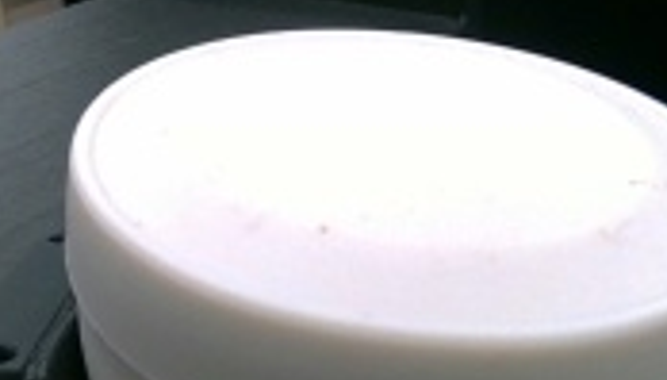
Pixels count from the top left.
ok so the spot at pixel (x=21, y=67) and the spot at pixel (x=139, y=201), which one is further away from the camera in this shot
1. the spot at pixel (x=21, y=67)
2. the spot at pixel (x=139, y=201)
1
Estimate the camera's range to the spot at pixel (x=419, y=109).
1. 1.1 centimeters
2. 8.1 centimeters
3. 2.2 centimeters
4. 4.2 centimeters
2
If I'm looking through this camera, how far away is the spot at pixel (x=266, y=163)?
1. 36.5 centimeters
2. 7.0 centimeters
3. 12.2 centimeters
4. 21.1 centimeters
2
What's the range from the camera to the spot at pixel (x=228, y=239)?
1. 1.5 centimeters
2. 3.0 centimeters
3. 6.0 centimeters
3
Report the depth value at the spot at pixel (x=561, y=140).
1. 10.9 centimeters
2. 7.8 centimeters
3. 21.5 centimeters
4. 15.3 centimeters
2
